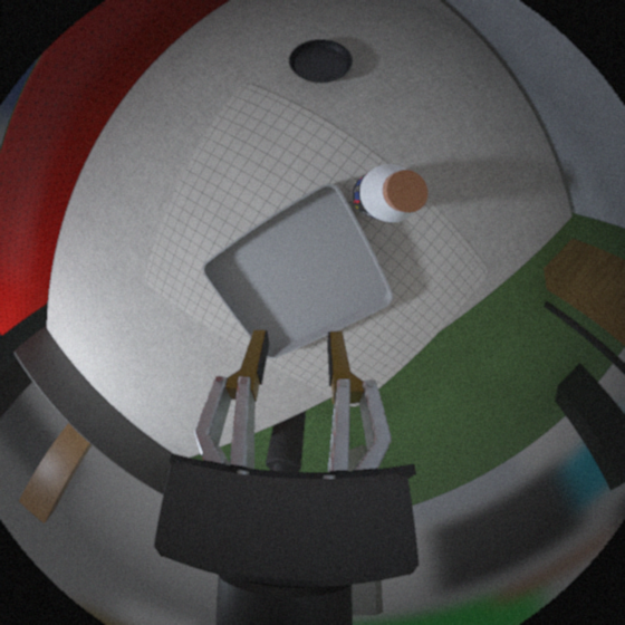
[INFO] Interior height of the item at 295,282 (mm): 21
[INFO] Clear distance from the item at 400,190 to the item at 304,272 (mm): 6
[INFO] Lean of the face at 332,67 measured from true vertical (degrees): 90
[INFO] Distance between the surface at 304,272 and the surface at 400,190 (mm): 171
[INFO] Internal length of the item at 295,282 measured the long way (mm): 186
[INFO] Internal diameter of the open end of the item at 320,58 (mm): 70
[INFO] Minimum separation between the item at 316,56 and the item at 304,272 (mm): 131
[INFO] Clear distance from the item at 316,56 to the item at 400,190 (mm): 125
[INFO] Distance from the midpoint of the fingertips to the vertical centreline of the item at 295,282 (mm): 14
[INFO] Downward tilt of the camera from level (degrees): 63
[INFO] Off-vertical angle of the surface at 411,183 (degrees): 90
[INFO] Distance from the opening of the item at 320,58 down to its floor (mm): 11
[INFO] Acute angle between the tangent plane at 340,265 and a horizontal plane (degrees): 0
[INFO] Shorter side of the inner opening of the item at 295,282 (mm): 156
